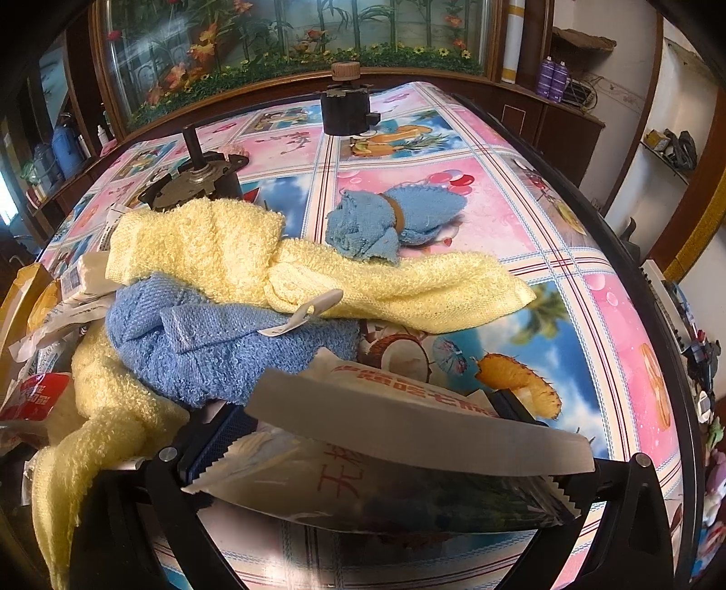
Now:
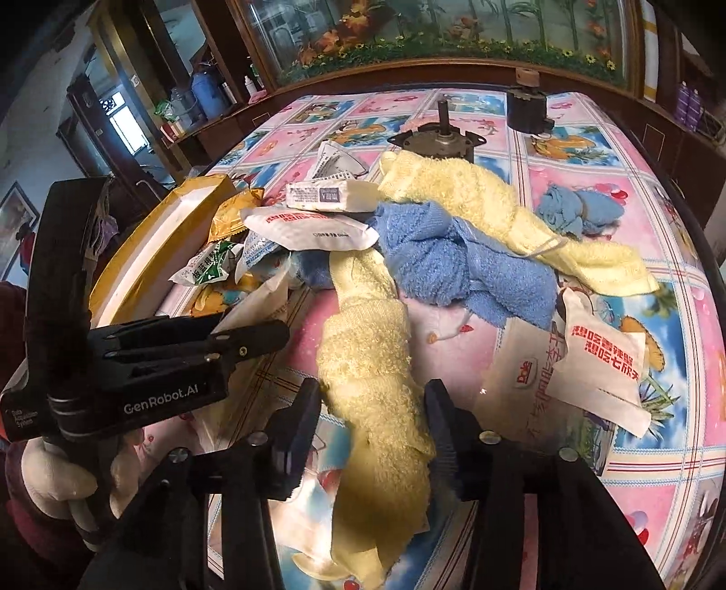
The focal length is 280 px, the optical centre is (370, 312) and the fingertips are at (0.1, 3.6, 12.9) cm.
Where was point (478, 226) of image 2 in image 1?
[217, 292]
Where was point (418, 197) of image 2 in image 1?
[143, 272]
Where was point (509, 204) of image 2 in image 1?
[261, 245]
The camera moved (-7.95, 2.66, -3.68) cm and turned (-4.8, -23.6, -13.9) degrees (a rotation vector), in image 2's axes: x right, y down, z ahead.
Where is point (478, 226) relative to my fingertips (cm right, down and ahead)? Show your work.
In image 1: (217, 292)
Lens distortion: too large to triangulate
Estimated depth ≈ 15.8 cm
Right of the camera ≈ 6.6 cm
Down from the camera ≈ -5.3 cm
From the fingertips = (right, down, depth) - fingertips = (6.6, -5.3, 15.8) - (0.1, 3.6, 12.9) = (6.5, -8.9, 2.9) cm
Between the fingers? no
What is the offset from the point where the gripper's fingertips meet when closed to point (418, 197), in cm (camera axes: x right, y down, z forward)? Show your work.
In image 1: (143, 272)
Lens distortion: too large to triangulate
Estimated depth ≈ 15.7 cm
Right of the camera ≈ 2.9 cm
Down from the camera ≈ -6.9 cm
From the fingertips = (right, down, depth) - fingertips = (2.9, -6.9, 15.7) - (0.1, 3.6, 12.9) = (2.8, -10.5, 2.8) cm
Between the fingers? no
